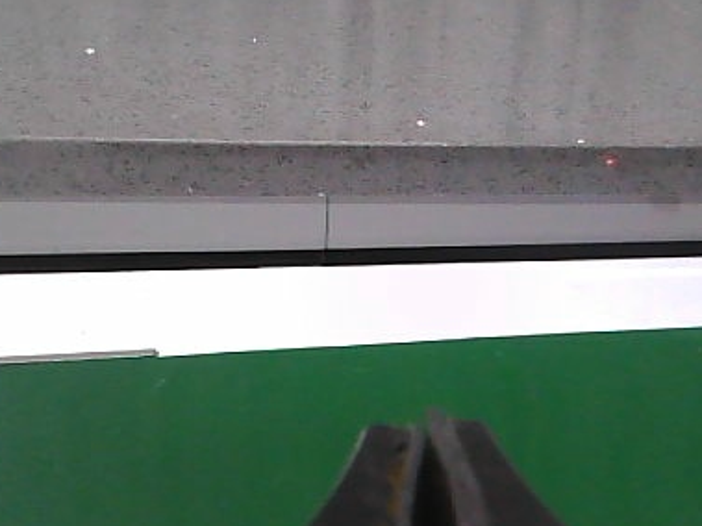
<question>What's the camera's distance to point (73,300)? In millimeters, please. Answer in a sentence.</question>
<answer>The camera is separated from point (73,300) by 595 mm.</answer>
<question>the depth at point (250,415)? In millimeters, please. Answer in a sentence.</question>
<answer>From the look of it, point (250,415) is 409 mm from the camera.</answer>
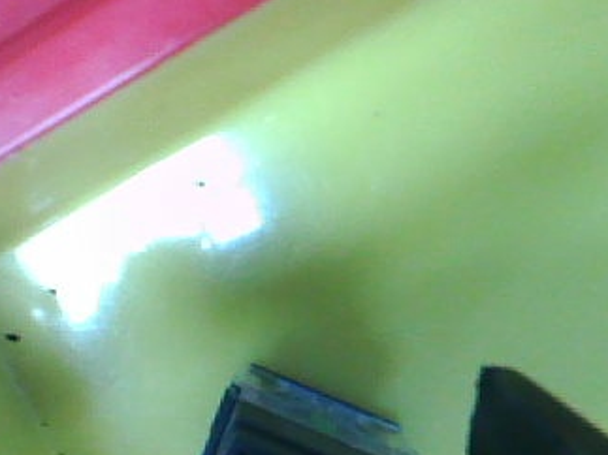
<question>What's the camera's distance to point (345,450)? In millimeters, please. Answer in a sentence.</question>
<answer>The camera is separated from point (345,450) by 162 mm.</answer>
<question>the depth at point (482,298)? In millimeters, please. Answer in a sentence.</question>
<answer>From the look of it, point (482,298) is 187 mm from the camera.</answer>
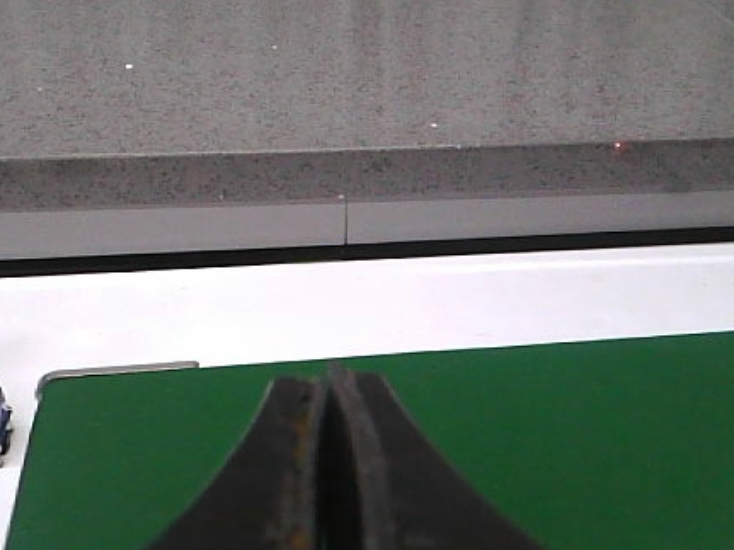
<question>What's the camera's distance to point (647,237)? In millimeters, please. Answer in a sentence.</question>
<answer>The camera is separated from point (647,237) by 659 mm.</answer>
<question>the depth at point (448,315)? In millimeters, please. Answer in a sentence.</question>
<answer>From the look of it, point (448,315) is 578 mm from the camera.</answer>
